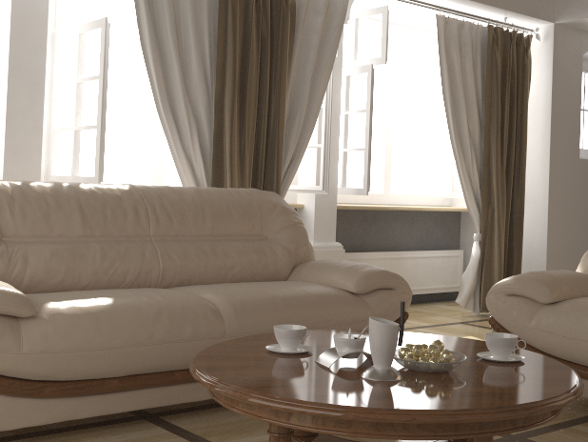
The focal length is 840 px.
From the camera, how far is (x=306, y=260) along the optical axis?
14.0ft

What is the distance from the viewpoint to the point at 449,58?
20.0 ft

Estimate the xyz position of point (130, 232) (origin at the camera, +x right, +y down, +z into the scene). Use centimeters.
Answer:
(-71, 5, 372)

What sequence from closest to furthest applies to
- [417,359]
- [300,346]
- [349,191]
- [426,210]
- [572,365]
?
[417,359], [300,346], [572,365], [349,191], [426,210]

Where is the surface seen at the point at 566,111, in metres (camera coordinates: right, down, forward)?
(2.20, -0.88, 6.68)

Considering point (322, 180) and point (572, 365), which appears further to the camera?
point (322, 180)

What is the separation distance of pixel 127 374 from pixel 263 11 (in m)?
2.62

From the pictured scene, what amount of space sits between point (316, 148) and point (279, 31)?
103 cm

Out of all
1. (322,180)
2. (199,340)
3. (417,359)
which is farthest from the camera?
(322,180)

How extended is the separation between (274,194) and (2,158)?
145cm

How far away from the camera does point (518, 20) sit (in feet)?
21.3

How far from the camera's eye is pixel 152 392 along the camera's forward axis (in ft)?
10.4

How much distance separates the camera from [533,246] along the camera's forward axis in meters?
6.70

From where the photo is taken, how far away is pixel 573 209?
679cm

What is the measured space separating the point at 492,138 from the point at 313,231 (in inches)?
62.1

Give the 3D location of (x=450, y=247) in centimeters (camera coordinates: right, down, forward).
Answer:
(135, 22, 723)

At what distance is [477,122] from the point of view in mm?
6246

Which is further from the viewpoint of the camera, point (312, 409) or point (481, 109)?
point (481, 109)

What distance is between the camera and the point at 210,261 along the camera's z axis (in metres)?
3.87

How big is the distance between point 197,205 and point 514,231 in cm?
330

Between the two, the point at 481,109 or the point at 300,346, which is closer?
the point at 300,346

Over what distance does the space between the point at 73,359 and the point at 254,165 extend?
2.29 m

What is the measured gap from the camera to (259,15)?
4947mm
